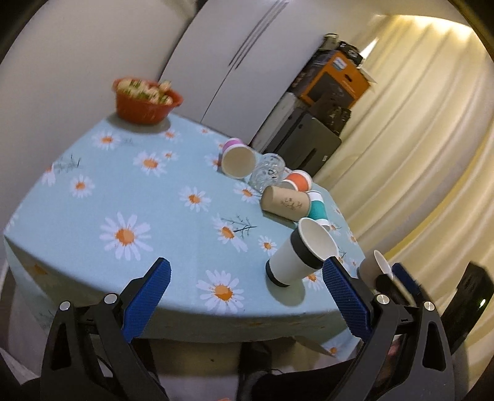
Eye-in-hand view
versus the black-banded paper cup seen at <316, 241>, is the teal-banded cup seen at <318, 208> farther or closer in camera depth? farther
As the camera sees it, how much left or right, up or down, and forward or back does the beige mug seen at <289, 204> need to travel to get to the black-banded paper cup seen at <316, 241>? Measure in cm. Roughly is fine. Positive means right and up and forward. 2, -5, -11
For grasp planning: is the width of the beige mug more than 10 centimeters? No.
